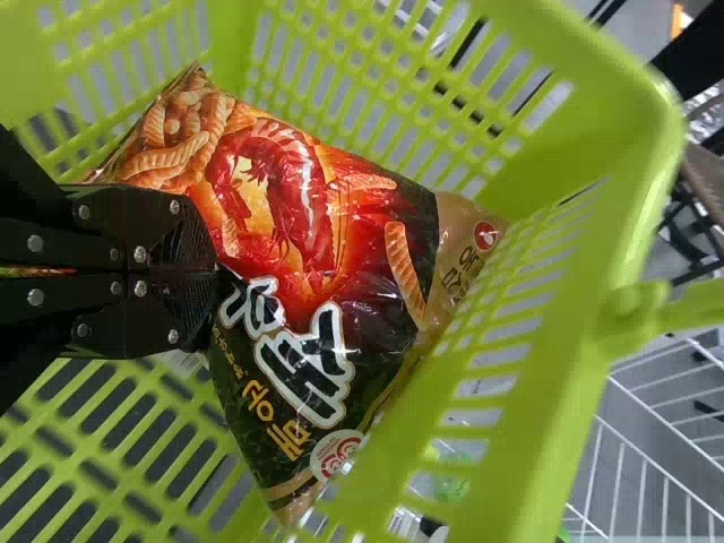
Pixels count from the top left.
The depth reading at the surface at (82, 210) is 10.8 cm.
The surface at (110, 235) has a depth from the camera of 11.7 cm.
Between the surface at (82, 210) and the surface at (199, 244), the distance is 4.8 cm.
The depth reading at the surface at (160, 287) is 13.6 cm.
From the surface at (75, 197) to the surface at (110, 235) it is 1.4 cm.
